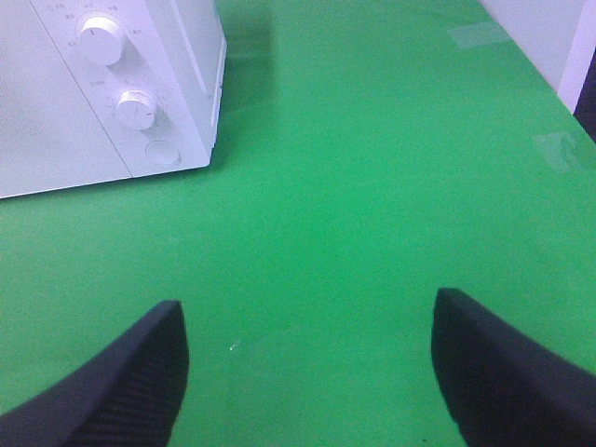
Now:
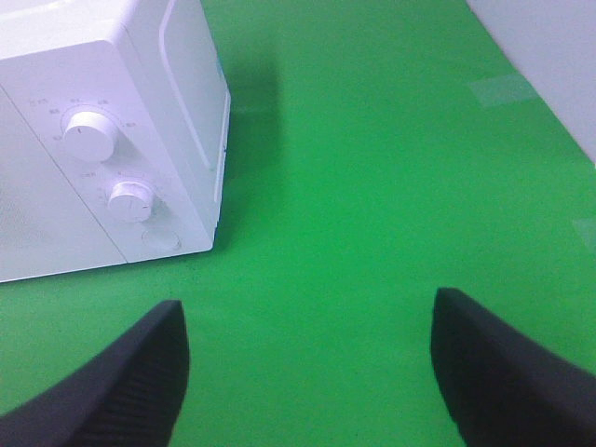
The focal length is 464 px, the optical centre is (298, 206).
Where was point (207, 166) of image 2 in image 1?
[204, 92]
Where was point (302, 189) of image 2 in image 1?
[291, 118]
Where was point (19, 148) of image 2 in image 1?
[37, 54]
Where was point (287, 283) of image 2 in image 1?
[276, 191]
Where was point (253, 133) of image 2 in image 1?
[247, 74]
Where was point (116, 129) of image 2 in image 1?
[124, 36]
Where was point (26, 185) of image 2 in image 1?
[43, 93]
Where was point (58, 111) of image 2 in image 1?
[73, 16]
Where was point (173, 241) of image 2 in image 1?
[174, 156]
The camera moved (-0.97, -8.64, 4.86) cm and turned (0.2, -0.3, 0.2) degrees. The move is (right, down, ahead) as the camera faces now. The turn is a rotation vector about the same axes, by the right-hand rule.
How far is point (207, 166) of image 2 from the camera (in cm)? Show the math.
In image 1: (204, 92)
Lens distortion: small
Corrected for the turn = (204, 92) rotated by (-0.2, 0.3, -0.2) degrees = (206, 94)
Parallax in y = 94 − 166 = -72 px
Pixels from centre = 94 − 206 = -112 px
Depth = (focal length × move down − pixels from centre × move ahead) ÷ parallax = (464 × (-8.64) − (-112) × 4.86) ÷ (-72) = (-4008.96 − (-544.32)) ÷ (-72) = -3464.64 ÷ (-72) = 48.1 cm
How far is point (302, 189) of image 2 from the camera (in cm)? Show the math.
In image 1: (291, 118)
Lens distortion: small
Corrected for the turn = (291, 118) rotated by (-0.2, 0.3, -0.2) degrees = (293, 120)
Parallax in y = 120 − 189 = -69 px
Pixels from centre = 120 − 206 = -86 px
Depth = (focal length × move down − pixels from centre × move ahead) ÷ parallax = (464 × (-8.64) − (-86) × 4.86) ÷ (-69) = (-4008.96 − (-417.96)) ÷ (-69) = -3591 ÷ (-69) = 52.0 cm
